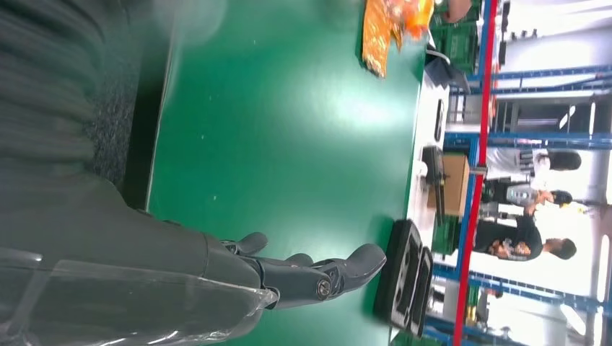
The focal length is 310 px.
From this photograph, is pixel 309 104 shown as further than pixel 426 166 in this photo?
No

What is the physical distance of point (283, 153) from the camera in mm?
387

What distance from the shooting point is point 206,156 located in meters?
0.286

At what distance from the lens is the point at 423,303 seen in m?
1.023

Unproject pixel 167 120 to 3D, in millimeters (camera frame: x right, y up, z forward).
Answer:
(-111, 45, 249)

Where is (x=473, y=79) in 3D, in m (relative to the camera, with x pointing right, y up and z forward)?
(1.311, 0.755, 2.395)

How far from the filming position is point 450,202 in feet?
3.934

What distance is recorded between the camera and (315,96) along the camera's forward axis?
0.436m

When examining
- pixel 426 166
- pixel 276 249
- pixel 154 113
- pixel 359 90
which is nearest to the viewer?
pixel 154 113

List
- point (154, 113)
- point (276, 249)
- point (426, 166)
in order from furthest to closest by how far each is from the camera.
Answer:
point (426, 166) > point (276, 249) > point (154, 113)

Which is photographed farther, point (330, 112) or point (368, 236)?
point (368, 236)

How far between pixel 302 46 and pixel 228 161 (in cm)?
18.6

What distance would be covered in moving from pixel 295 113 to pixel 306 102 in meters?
0.030

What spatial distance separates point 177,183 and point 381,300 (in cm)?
66.0

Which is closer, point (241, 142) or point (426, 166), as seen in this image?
point (241, 142)

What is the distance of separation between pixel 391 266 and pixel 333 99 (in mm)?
492

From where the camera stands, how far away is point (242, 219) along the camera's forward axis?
0.337 metres

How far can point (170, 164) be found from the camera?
0.257 meters

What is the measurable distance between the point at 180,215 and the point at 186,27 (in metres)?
0.158

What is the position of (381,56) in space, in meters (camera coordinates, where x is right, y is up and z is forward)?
(0.150, 0.236, 0.606)

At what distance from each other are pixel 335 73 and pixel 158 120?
30.5cm

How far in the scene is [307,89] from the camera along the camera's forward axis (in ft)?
1.368

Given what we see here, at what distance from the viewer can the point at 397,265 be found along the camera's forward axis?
783 mm
